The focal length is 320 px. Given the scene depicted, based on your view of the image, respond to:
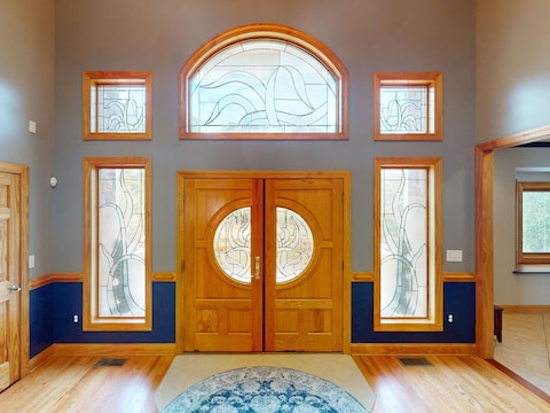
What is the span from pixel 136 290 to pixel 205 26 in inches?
124

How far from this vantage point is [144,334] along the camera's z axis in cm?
362

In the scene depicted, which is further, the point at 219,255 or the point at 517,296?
the point at 517,296

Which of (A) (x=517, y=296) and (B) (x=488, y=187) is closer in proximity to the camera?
(B) (x=488, y=187)

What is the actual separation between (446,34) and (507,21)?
583 millimetres

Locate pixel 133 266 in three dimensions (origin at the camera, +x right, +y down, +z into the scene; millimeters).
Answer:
(-1665, 706, 3692)

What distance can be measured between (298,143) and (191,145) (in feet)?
4.03

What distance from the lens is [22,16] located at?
311 centimetres

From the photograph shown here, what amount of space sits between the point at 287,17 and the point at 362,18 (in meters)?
0.88

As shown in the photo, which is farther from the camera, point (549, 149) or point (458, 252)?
point (549, 149)

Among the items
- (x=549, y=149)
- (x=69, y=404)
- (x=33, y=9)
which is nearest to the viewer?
(x=69, y=404)

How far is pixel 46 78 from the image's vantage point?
3.47m

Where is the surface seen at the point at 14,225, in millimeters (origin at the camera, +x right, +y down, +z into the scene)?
(-2532, 184, 2995)

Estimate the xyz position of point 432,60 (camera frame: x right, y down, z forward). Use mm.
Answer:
(1830, -1706, 3862)

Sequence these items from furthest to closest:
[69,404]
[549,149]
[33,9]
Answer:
[549,149]
[33,9]
[69,404]

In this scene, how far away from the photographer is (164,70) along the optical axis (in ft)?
12.0

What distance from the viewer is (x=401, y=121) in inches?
154

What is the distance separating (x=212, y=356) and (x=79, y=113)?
3.16 meters

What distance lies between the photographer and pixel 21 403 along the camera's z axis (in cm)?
268

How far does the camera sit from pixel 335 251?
12.4 ft

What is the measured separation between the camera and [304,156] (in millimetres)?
3743

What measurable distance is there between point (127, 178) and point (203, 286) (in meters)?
1.54

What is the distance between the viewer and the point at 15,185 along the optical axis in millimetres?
3020
